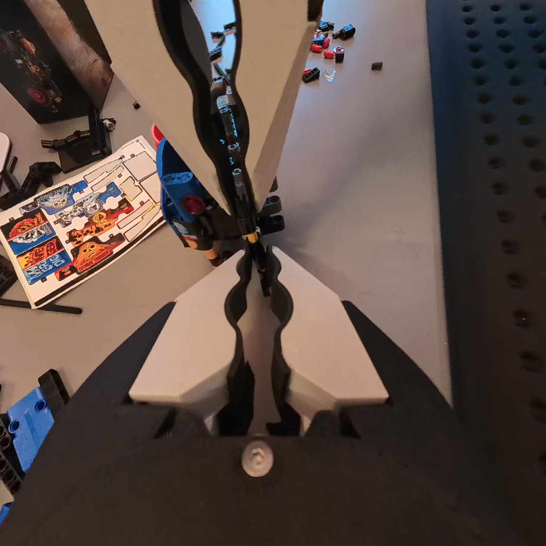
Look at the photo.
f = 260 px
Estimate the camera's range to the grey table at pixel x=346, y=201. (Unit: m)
0.204 metres
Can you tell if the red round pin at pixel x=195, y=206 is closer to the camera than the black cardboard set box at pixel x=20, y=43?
yes
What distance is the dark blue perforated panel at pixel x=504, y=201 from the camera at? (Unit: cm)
17.2 centimetres
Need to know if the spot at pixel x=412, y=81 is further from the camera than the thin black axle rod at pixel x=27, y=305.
yes
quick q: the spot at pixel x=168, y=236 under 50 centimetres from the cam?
yes
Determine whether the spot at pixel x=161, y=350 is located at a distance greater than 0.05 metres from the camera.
yes
